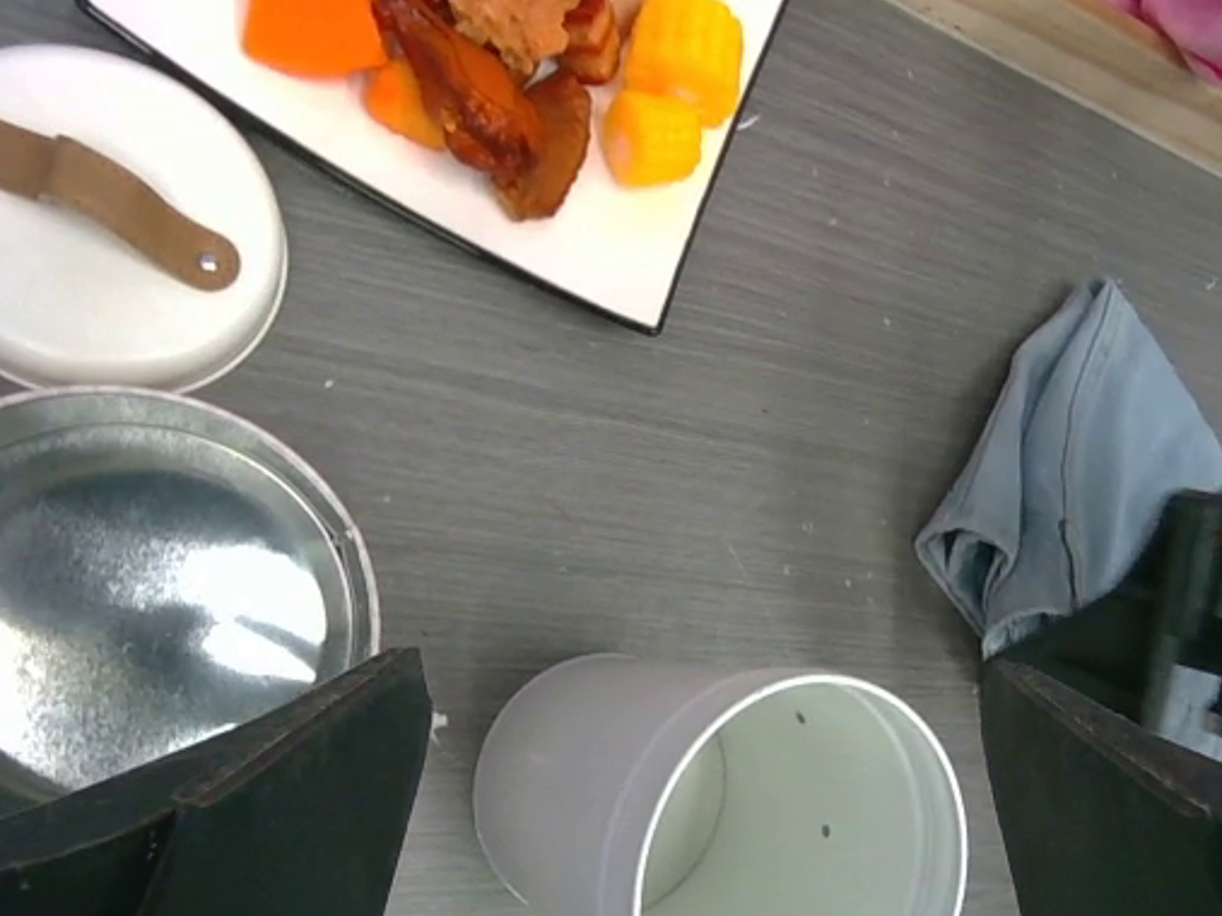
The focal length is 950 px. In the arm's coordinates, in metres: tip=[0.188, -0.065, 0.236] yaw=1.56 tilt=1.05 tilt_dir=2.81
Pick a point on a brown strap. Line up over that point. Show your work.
Brown strap: pixel (59, 172)
Going straight down, the gripper lands at: (409, 654)
Offset right in the picture: about -0.110 m
Offset up in the picture: about 0.136 m
Picture right, in the arm's axes = (cos(yaw), sin(yaw)) = (cos(1.56), sin(1.56)) = (0.011, 1.000)
Picture up, in the arm's axes = (-sin(yaw), cos(yaw)) = (-1.000, 0.011)
Move = offset right * picture right + offset up * picture up = -0.110 * (0.011, 1.000) + 0.136 * (-1.000, 0.011) = (-0.137, -0.109) m
Target = tip + move = (0.188, -0.065) + (-0.137, -0.109) = (0.051, -0.174) m
Distance to move = sqrt((-0.137)^2 + (-0.109)^2) = 0.175 m
Lined up already (within 0.02 m)? 0.175 >= 0.02, so no
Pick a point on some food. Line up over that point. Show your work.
Food: pixel (307, 27)
Going straight down, the gripper lands at: (409, 654)
Offset right in the picture: about -0.047 m
Offset up in the picture: about 0.210 m
Picture right, in the arm's axes = (cos(yaw), sin(yaw)) = (cos(1.56), sin(1.56)) = (0.011, 1.000)
Picture up, in the arm's axes = (-sin(yaw), cos(yaw)) = (-1.000, 0.011)
Move = offset right * picture right + offset up * picture up = -0.047 * (0.011, 1.000) + 0.210 * (-1.000, 0.011) = (-0.211, -0.045) m
Target = tip + move = (0.188, -0.065) + (-0.211, -0.045) = (-0.023, -0.110) m
Distance to move = sqrt((-0.211)^2 + (-0.045)^2) = 0.216 m
Lined up already (within 0.02 m)? 0.216 >= 0.02, so no
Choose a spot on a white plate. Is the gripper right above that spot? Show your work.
White plate: pixel (611, 251)
Going straight down, the gripper lands at: (409, 654)
Offset right in the picture: about 0.067 m
Offset up in the picture: about 0.159 m
Picture right, in the arm's axes = (cos(yaw), sin(yaw)) = (cos(1.56), sin(1.56)) = (0.011, 1.000)
Picture up, in the arm's axes = (-sin(yaw), cos(yaw)) = (-1.000, 0.011)
Move = offset right * picture right + offset up * picture up = 0.067 * (0.011, 1.000) + 0.159 * (-1.000, 0.011) = (-0.158, 0.069) m
Target = tip + move = (0.188, -0.065) + (-0.158, 0.069) = (0.030, 0.004) m
Distance to move = sqrt((-0.158)^2 + 0.069^2) = 0.172 m
Lined up (within 0.02 m)? 0.172 >= 0.02, so no
